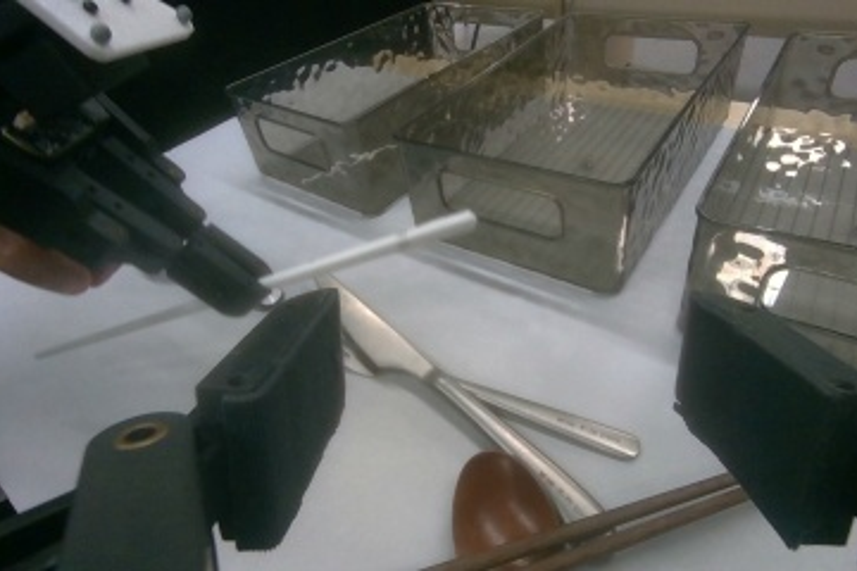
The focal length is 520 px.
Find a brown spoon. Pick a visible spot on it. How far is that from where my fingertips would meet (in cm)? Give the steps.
Where the fingertips would meet: at (504, 316), depth ≈ 11.2 cm
Brown spoon: at (503, 507), depth ≈ 20.1 cm
Forward = object depth − fingertip depth = 20.1 − 11.2 = 8.9 cm
Right of the fingertips ≈ 0.7 cm
Down from the fingertips ≈ 8.0 cm
Total distance = √(forward² + right² + down²) = √(8.9² + 0.7² + 8.0²) = 12.0 cm
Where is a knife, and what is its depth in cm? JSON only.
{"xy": [384, 350], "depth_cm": 27.6}
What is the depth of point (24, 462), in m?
0.266
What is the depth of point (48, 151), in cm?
18.6
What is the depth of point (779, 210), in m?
0.342
